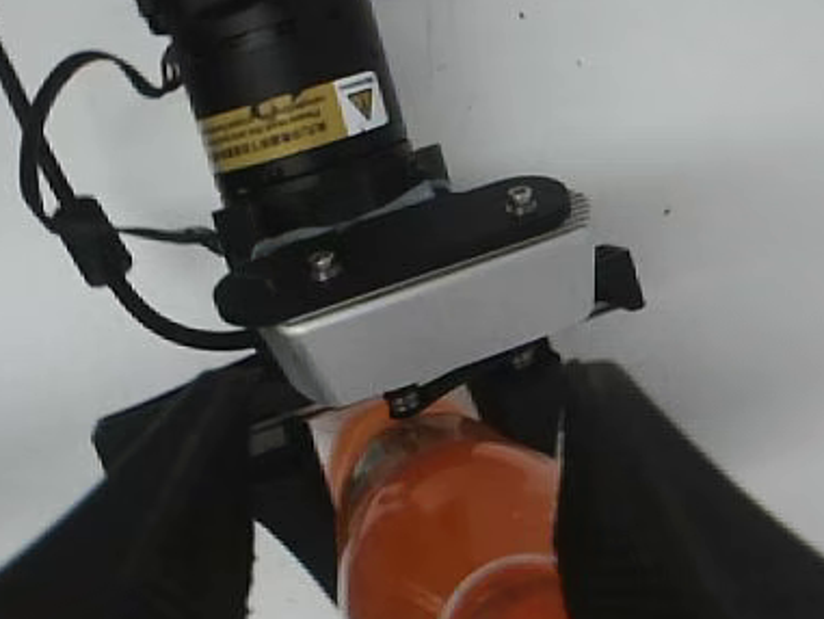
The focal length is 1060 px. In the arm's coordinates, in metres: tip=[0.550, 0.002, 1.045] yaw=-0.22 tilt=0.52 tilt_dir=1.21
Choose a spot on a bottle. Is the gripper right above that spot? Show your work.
Bottle: at (455, 617)
Going straight down, the gripper lands at: (373, 391)
Gap right in the picture ≈ 0.009 m
Gap up in the picture ≈ -0.029 m
Picture right, in the arm's axes = (cos(yaw), sin(yaw)) = (cos(-0.22), sin(-0.22)) = (0.976, -0.218)
Picture up, in the arm's axes = (-sin(yaw), cos(yaw)) = (0.218, 0.976)
Move = gap right * picture right + gap up * picture up = 0.009 * (0.976, -0.218) + (-0.029) * (0.218, 0.976) = (0.002, -0.030) m
New position = tip + move = (0.550, 0.002) + (0.002, -0.030) = (0.552, -0.028) m
Length of the move = sqrt(0.002^2 + (-0.030)^2) = 0.030 m
Lined up (within 0.02 m)? 0.030 >= 0.02, so no
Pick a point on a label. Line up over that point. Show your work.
Label: at (282, 126)
Going straight down, the gripper lands at: (373, 391)
Gap right in the picture ≈ -0.019 m
Gap up in the picture ≈ 0.061 m
Picture right, in the arm's axes = (cos(yaw), sin(yaw)) = (cos(-0.22), sin(-0.22)) = (0.976, -0.218)
Picture up, in the arm's axes = (-sin(yaw), cos(yaw)) = (0.218, 0.976)
Move = gap right * picture right + gap up * picture up = -0.019 * (0.976, -0.218) + 0.061 * (0.218, 0.976) = (-0.005, 0.064) m
New position = tip + move = (0.550, 0.002) + (-0.005, 0.064) = (0.545, 0.066) m
Length of the move = sqrt((-0.005)^2 + 0.064^2) = 0.064 m
Lined up already (within 0.02 m)? 0.064 >= 0.02, so no
